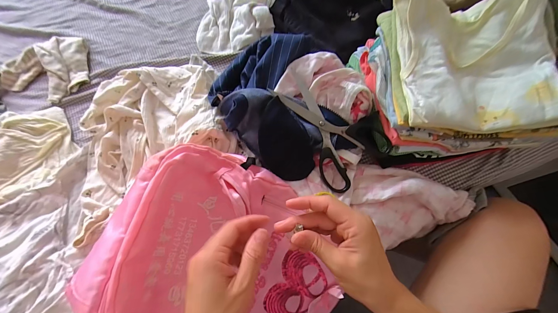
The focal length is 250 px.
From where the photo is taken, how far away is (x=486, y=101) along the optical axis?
337 millimetres

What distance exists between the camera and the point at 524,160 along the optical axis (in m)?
0.42

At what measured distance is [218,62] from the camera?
0.52 meters

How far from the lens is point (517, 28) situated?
1.090 feet

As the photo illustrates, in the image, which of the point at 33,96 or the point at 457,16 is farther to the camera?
the point at 33,96

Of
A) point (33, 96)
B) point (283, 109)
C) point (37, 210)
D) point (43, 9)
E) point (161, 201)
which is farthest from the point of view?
point (43, 9)

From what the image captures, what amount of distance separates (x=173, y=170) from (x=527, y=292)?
49.8 centimetres

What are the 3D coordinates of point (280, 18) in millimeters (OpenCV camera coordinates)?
(3, -287, 521)

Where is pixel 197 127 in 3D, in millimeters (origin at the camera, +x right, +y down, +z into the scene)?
(-133, -47, 408)

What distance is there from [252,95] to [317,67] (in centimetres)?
11.7

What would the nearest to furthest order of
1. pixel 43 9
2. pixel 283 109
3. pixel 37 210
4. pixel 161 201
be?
pixel 161 201 < pixel 283 109 < pixel 37 210 < pixel 43 9

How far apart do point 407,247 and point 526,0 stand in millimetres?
586

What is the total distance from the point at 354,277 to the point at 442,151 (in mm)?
267

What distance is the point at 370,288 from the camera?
0.807 feet

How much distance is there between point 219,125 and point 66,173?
0.28 metres

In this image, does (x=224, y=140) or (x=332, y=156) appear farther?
(x=224, y=140)

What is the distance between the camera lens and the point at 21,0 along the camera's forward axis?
2.084 ft

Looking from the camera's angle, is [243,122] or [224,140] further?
[224,140]

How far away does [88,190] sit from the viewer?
425mm

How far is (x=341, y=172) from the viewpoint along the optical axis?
383 mm

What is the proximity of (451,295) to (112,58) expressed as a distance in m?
0.78

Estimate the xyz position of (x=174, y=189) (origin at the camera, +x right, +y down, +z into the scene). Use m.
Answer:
(-0.138, 0.044, 0.331)

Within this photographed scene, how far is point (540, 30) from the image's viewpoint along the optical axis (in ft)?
1.06
